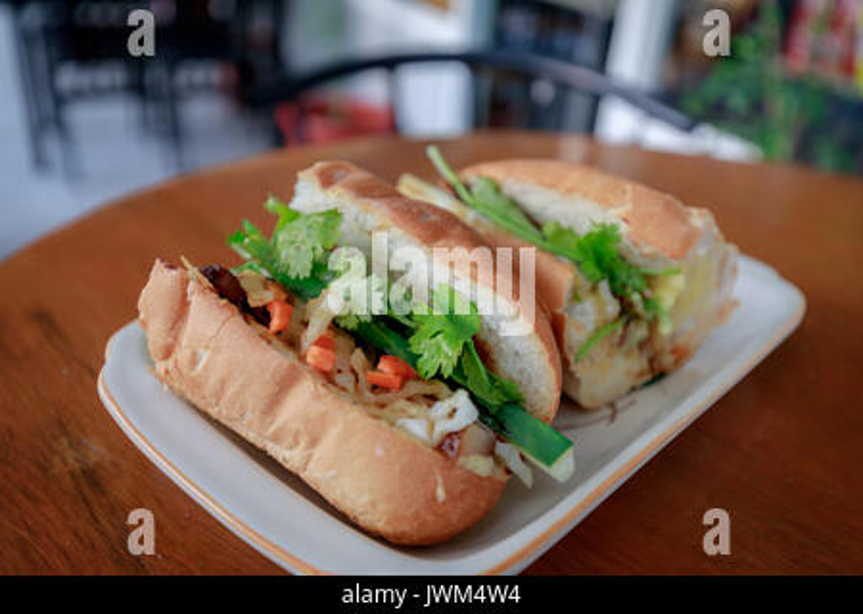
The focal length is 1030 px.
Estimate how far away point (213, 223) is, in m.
0.553
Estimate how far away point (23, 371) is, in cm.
42.9
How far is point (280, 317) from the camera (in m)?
0.395
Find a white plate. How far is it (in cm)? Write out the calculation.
Position in the image: (518, 511)
Edges: (185, 488), (794, 327)
Apparent span = √((794 − 185)² + (488 − 327)²) = 630 px
Actual span ≈ 22.7 cm
Distance from the camera = focal length × actual span ÷ apparent span = 1030 × 22.7 ÷ 630 = 37.1 cm
